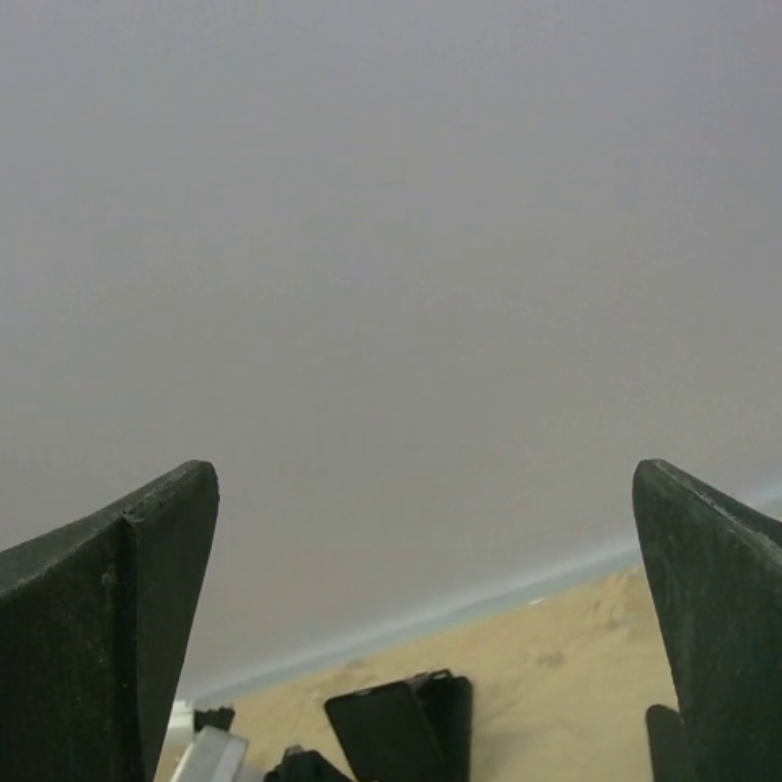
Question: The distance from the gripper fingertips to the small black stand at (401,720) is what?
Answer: ~386 millimeters

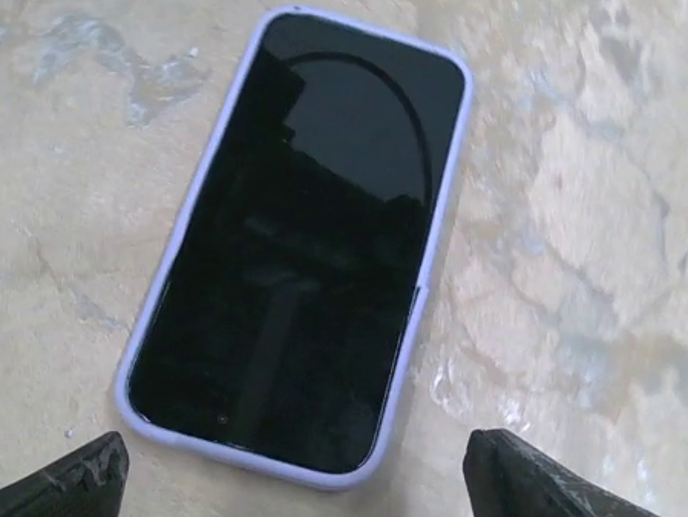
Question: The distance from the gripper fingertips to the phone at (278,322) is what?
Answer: ~53 millimeters

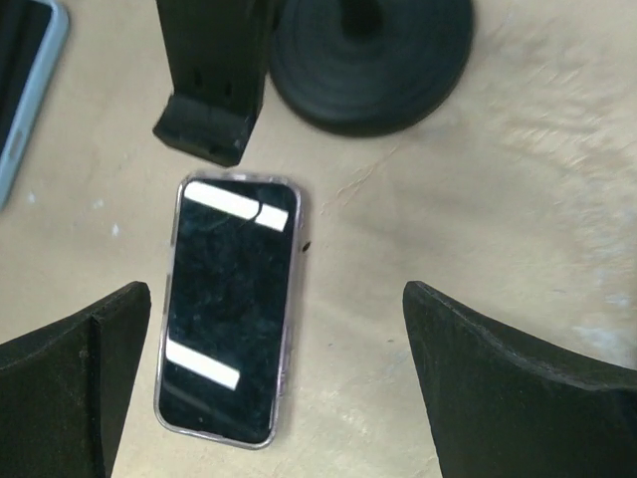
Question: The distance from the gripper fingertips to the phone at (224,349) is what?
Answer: ~114 millimeters

